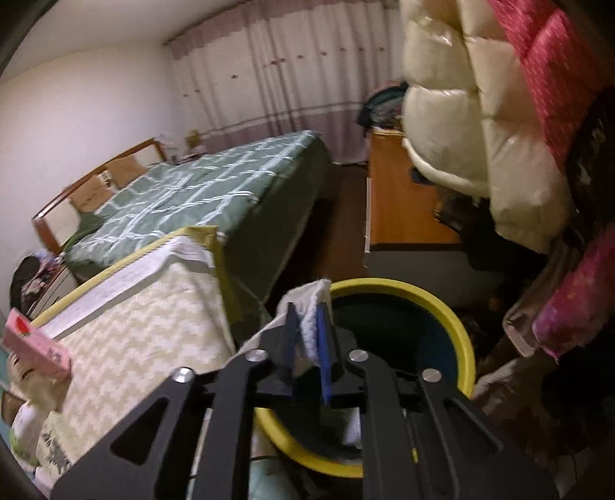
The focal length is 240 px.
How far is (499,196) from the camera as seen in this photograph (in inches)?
6.69

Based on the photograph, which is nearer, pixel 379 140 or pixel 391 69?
pixel 379 140

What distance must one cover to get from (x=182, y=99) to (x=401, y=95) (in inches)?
117.26

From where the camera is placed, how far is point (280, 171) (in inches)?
48.71

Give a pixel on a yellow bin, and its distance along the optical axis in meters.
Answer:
(457, 331), 0.207 meters

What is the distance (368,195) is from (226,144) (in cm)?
281.8

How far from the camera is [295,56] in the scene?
6.738ft

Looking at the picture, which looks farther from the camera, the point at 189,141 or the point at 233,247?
the point at 189,141

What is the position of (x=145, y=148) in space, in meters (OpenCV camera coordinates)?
(-1.999, -1.303, 2.259)

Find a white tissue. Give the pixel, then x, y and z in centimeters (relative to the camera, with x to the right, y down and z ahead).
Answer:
[311, 308], at (0.4, 2.9, 12.0)

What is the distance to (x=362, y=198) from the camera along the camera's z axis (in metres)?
2.026

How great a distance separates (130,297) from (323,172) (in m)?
1.792

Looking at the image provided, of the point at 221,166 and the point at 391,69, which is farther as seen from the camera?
the point at 391,69

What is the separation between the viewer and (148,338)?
224mm

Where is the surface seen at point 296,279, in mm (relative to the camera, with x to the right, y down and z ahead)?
(-51, 161, 1379)

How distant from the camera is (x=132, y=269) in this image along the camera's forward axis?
32.7 cm

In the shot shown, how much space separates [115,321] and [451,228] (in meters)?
0.741

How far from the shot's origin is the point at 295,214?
4.266 ft

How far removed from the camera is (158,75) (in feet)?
7.027
